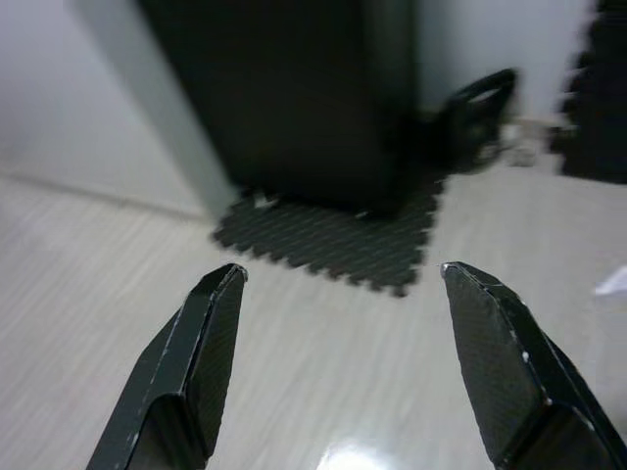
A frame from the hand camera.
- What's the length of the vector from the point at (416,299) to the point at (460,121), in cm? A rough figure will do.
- 43 cm
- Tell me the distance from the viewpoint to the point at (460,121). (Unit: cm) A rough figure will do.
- 95 cm
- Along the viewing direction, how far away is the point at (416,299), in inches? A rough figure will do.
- 35 in
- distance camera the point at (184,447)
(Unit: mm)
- 73 mm
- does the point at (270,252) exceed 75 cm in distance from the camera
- Yes
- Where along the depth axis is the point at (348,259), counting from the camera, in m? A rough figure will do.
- 0.97 m
